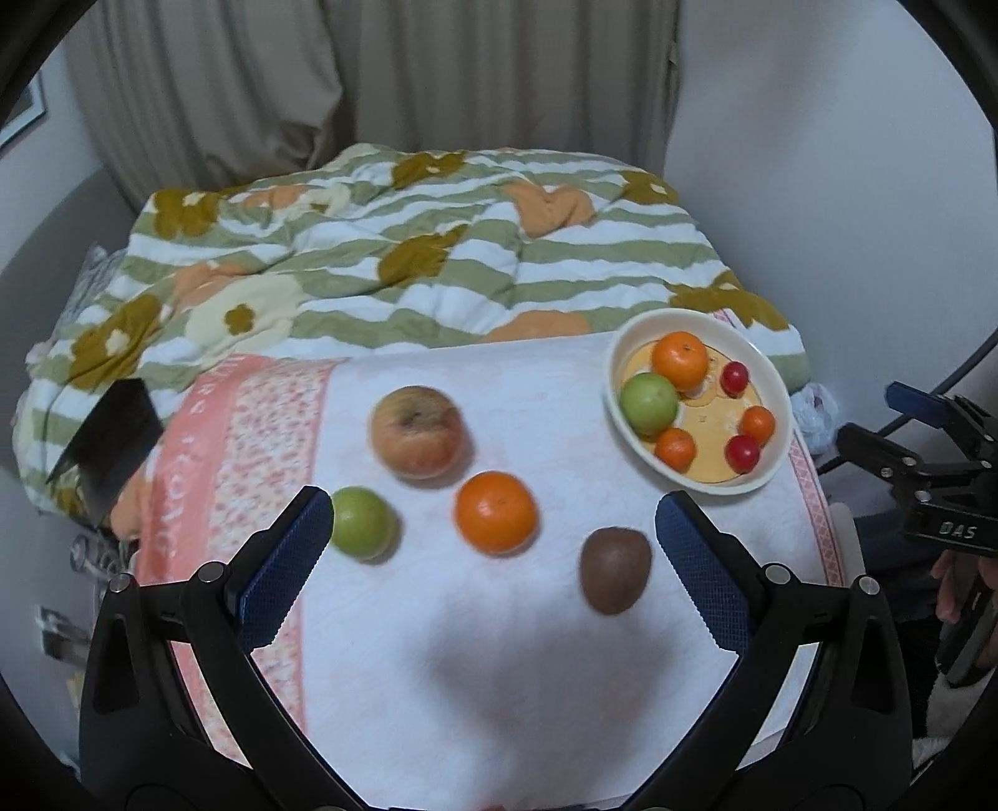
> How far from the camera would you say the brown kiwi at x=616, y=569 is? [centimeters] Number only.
22.3
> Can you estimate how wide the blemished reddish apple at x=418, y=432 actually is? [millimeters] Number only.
70
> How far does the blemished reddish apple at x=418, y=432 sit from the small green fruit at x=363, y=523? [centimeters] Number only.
7.4
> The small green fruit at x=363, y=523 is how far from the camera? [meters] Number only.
0.236
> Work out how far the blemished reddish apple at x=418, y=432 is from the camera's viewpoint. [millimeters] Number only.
259
